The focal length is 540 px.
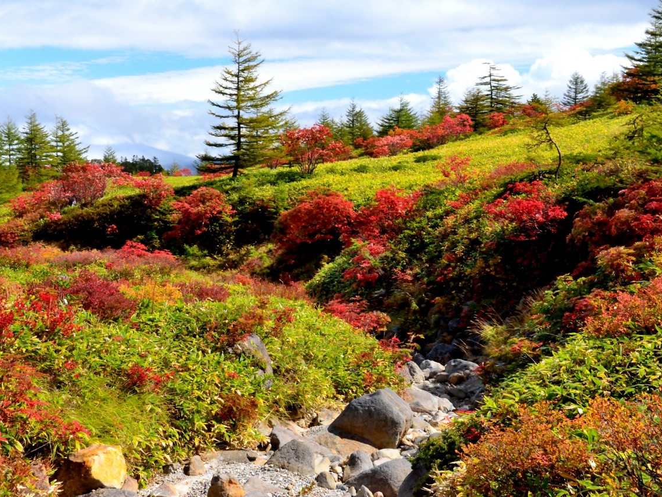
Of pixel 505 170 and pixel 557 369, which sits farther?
pixel 505 170

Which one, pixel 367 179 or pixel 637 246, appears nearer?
pixel 637 246

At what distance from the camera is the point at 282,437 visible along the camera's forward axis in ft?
22.5

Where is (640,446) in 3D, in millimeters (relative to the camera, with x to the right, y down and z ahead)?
(1805, 1155, 3210)

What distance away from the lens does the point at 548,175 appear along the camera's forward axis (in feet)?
47.7

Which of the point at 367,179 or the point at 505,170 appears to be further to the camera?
the point at 367,179

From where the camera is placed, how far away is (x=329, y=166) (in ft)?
86.8

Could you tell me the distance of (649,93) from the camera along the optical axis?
3305 cm

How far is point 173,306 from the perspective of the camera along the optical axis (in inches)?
338

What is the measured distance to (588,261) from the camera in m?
9.80

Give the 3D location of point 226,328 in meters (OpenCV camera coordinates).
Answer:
(-1.59, 1.21, 8.16)

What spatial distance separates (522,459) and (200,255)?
17.7 m

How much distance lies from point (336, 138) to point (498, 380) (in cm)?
3997

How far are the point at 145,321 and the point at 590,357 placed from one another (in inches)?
232

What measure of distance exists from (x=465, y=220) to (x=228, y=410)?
355 inches

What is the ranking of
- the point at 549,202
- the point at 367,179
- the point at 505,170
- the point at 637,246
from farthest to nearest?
1. the point at 367,179
2. the point at 505,170
3. the point at 549,202
4. the point at 637,246

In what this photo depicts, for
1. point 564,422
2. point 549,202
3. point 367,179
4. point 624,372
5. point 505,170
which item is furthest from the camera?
point 367,179

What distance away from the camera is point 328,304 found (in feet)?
42.3

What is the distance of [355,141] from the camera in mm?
39967

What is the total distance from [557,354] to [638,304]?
1.08 metres

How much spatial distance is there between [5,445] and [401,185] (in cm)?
1659

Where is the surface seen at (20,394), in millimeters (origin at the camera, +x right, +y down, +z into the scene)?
(-3075, 1441, 5279)

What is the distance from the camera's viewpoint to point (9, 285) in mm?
8422
